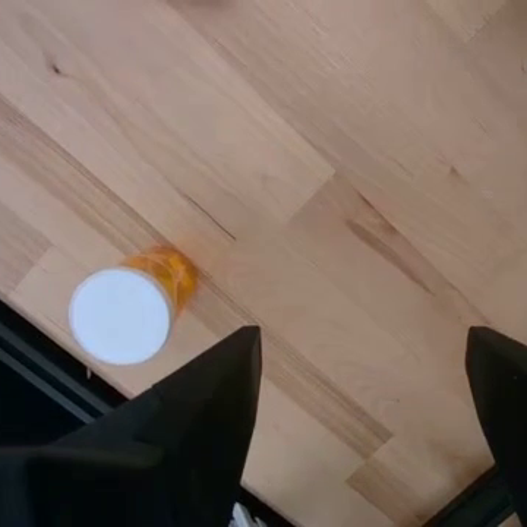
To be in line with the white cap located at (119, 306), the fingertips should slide 10.4 centimetres left.
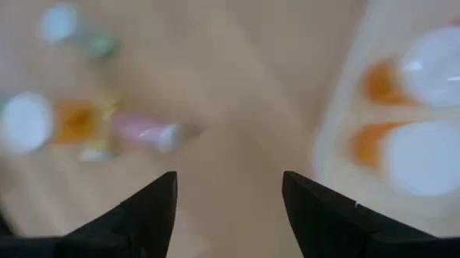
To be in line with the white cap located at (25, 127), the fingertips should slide 15.9 centimetres left.
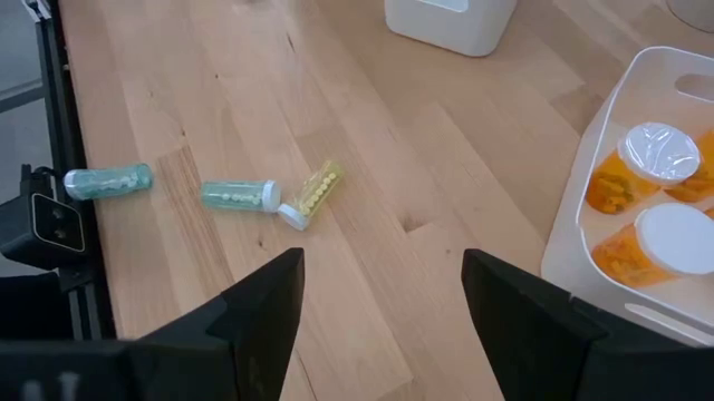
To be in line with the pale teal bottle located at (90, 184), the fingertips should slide 24.0 centimetres left.
